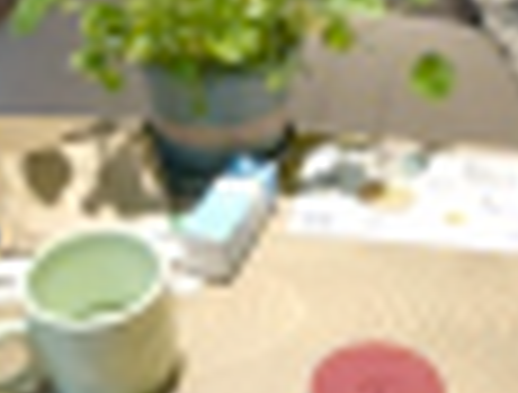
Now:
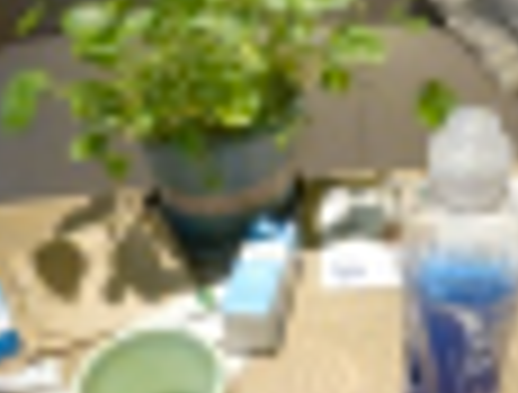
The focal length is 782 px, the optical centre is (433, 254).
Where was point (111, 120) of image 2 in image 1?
[113, 39]
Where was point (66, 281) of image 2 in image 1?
[51, 188]
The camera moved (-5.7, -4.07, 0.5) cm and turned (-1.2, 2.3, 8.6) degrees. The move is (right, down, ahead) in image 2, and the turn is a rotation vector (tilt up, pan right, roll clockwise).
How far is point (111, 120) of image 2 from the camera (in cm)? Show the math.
Same point in image 1: (113, 39)
Lens distortion: too large to triangulate
Depth ~ 57.5 cm
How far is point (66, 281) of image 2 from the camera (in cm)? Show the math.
Same point in image 1: (51, 188)
Lens distortion: too large to triangulate
Depth ~ 59.6 cm
